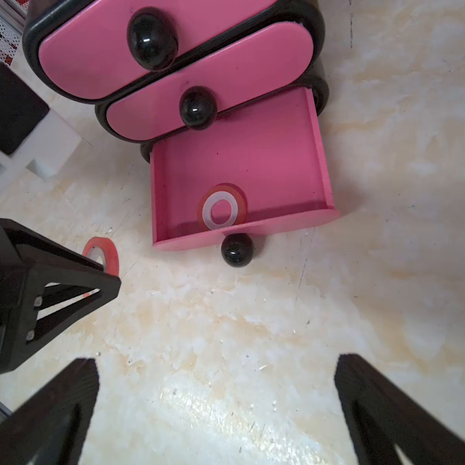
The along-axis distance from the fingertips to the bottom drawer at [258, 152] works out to 22.1cm.
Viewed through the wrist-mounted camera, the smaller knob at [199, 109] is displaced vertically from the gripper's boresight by 7.5cm up.
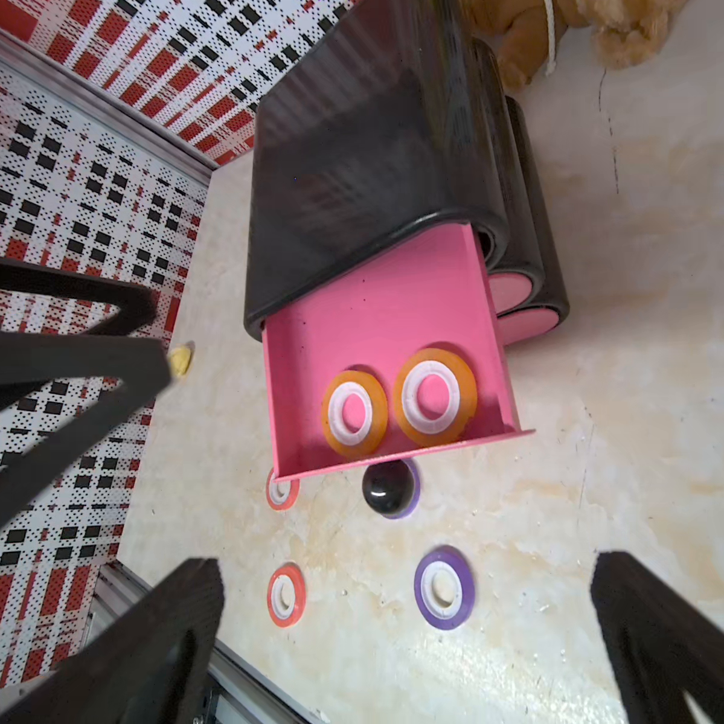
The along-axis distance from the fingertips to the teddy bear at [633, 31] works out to 35.6cm.
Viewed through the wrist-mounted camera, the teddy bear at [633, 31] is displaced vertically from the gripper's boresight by 16.3cm up.
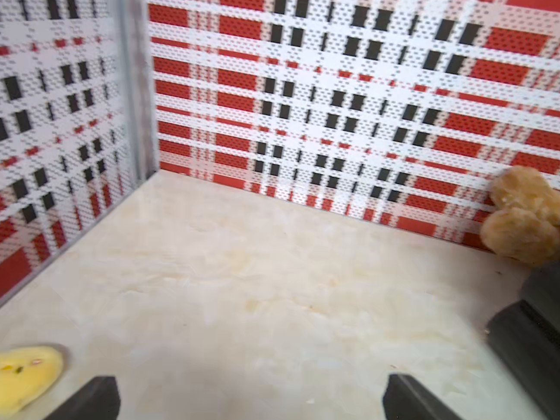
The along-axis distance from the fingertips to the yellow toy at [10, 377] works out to 9.0cm.
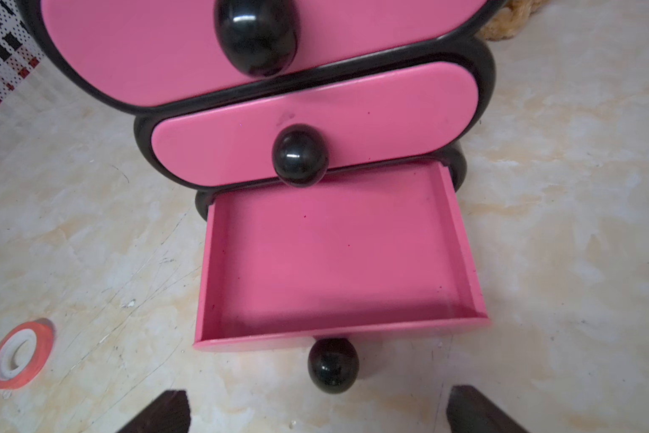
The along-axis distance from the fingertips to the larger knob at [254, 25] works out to 4.7cm.
